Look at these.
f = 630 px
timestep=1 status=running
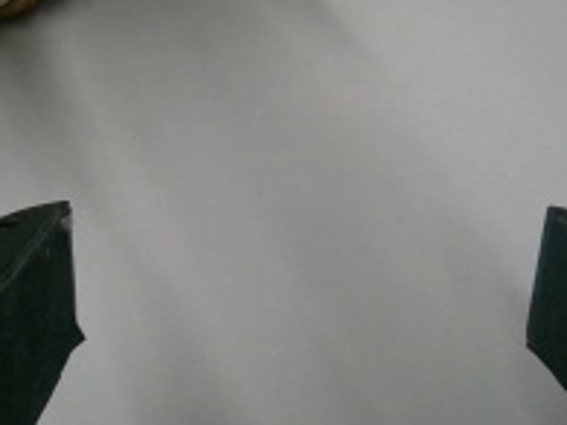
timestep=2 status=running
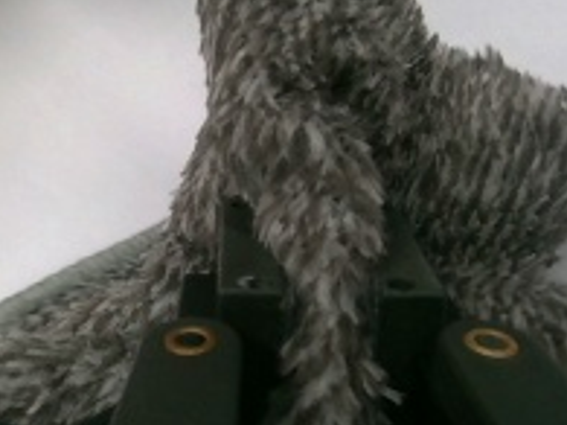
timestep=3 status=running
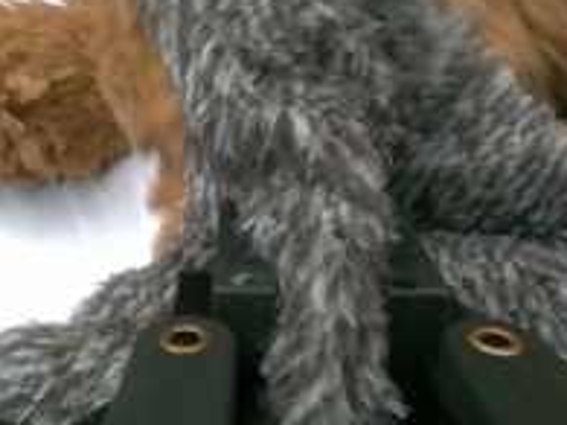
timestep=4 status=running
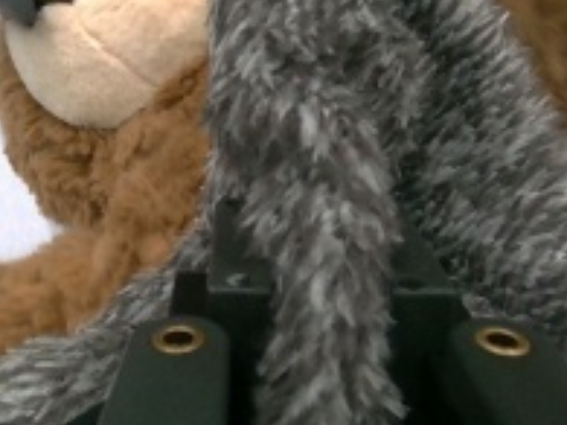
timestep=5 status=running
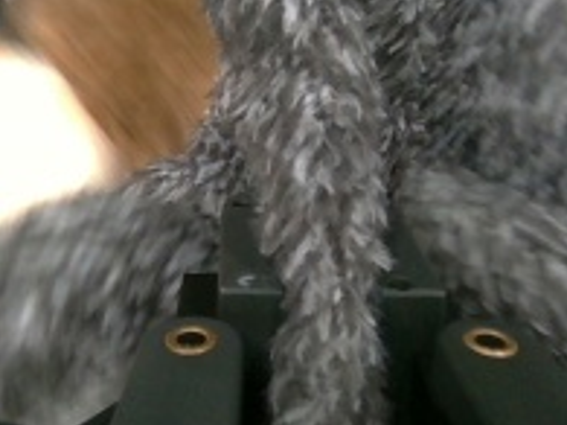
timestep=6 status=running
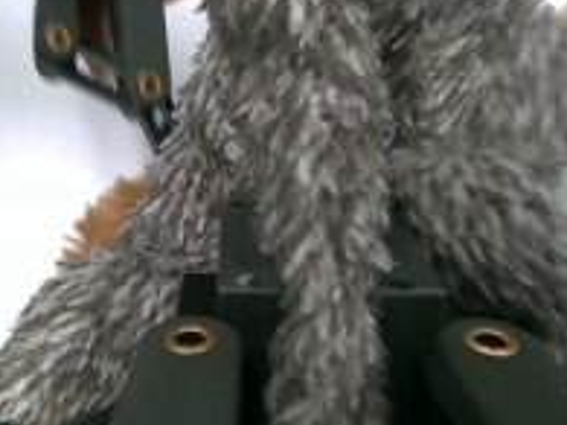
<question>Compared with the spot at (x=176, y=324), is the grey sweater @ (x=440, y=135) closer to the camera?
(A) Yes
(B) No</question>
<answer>(B) No</answer>
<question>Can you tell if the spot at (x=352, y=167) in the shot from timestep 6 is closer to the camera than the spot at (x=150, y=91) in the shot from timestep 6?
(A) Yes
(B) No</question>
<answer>(A) Yes</answer>
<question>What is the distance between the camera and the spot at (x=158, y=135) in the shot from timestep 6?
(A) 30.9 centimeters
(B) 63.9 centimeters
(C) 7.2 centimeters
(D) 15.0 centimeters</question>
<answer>(D) 15.0 centimeters</answer>
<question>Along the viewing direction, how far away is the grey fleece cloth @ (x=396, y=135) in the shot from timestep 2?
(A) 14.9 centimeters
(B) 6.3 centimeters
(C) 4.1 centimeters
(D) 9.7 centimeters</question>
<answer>(D) 9.7 centimeters</answer>
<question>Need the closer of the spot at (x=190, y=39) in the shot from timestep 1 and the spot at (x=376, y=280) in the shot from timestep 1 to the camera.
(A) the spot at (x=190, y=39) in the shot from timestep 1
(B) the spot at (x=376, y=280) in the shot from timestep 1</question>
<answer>(B) the spot at (x=376, y=280) in the shot from timestep 1</answer>
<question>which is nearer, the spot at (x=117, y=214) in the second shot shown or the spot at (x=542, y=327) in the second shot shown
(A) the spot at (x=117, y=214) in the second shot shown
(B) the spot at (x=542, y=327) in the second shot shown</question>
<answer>(B) the spot at (x=542, y=327) in the second shot shown</answer>
